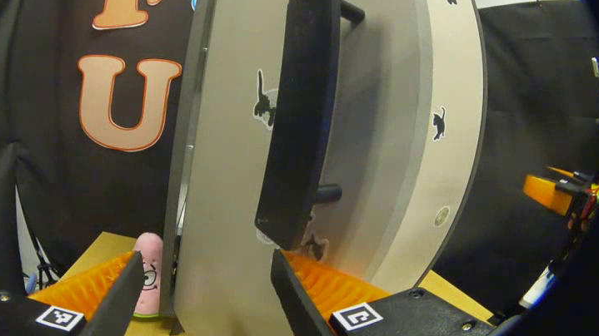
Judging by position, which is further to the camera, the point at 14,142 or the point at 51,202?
the point at 51,202

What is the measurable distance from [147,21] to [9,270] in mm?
1084

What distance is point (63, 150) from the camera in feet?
1.905

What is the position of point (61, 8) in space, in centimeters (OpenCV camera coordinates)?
(-72.3, -58.1, 44.1)

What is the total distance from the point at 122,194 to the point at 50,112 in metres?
0.387

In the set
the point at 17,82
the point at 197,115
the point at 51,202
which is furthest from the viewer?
the point at 51,202

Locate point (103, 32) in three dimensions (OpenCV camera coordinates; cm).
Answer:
(-56.3, -46.5, 53.7)

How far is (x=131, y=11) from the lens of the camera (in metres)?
0.554

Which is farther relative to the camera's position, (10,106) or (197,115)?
(10,106)

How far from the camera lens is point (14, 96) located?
0.421m

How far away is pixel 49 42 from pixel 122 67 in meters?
0.301

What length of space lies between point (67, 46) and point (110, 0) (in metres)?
0.227

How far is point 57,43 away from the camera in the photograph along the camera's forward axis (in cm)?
47.7

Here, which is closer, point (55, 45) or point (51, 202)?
point (55, 45)

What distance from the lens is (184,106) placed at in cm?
29.1

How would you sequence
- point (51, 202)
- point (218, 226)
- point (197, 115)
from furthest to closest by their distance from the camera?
point (51, 202), point (197, 115), point (218, 226)

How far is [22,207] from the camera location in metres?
0.516

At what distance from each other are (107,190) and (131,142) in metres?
0.199

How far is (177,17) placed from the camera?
62.0 cm

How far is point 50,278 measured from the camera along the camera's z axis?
0.598 metres

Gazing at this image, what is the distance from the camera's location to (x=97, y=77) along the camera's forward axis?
570mm

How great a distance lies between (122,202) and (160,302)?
49.4 centimetres

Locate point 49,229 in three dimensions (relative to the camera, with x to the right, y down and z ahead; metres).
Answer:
(-0.803, 0.298, 0.591)
